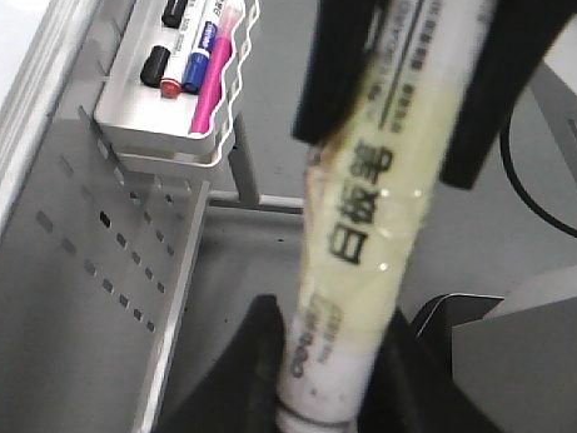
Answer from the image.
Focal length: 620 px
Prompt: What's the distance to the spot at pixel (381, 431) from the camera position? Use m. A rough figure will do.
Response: 0.09 m

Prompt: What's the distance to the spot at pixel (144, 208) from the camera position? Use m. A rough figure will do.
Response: 0.57 m

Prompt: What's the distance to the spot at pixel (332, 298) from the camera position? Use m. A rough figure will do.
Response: 0.10 m

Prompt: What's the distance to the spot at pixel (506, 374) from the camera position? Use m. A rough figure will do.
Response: 0.73 m

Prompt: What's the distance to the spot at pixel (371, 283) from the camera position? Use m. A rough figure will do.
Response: 0.10 m

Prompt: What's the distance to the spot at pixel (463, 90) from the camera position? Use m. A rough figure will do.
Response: 0.09 m

